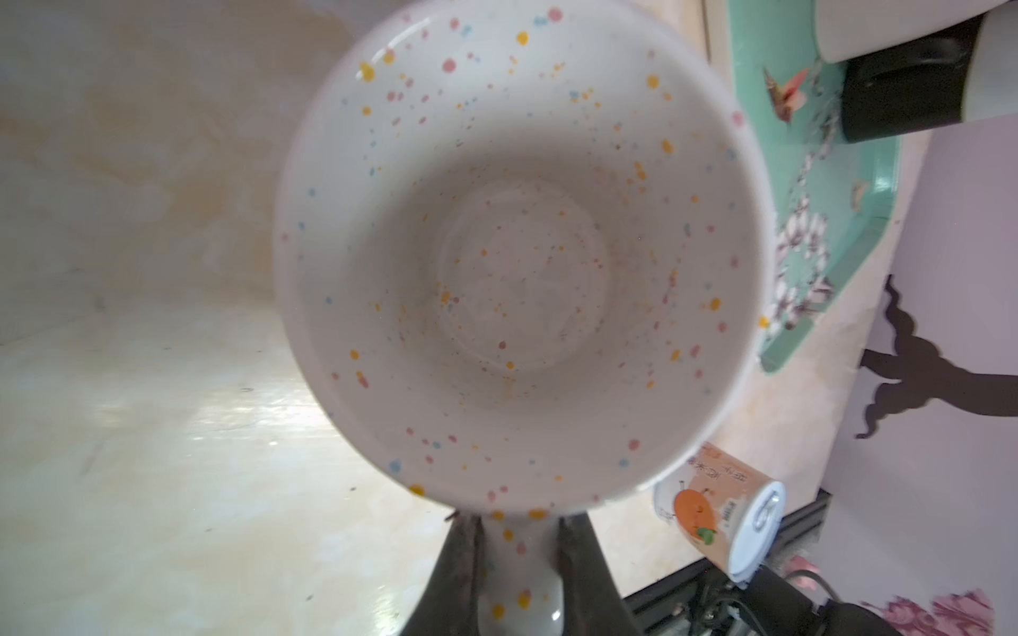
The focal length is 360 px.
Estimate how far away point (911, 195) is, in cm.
51.5
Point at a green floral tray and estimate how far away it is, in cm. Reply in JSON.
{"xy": [832, 179], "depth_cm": 34.4}
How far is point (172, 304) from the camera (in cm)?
11.1
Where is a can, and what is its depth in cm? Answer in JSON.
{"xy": [719, 500], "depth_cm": 25.5}
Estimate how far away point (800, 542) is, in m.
0.551
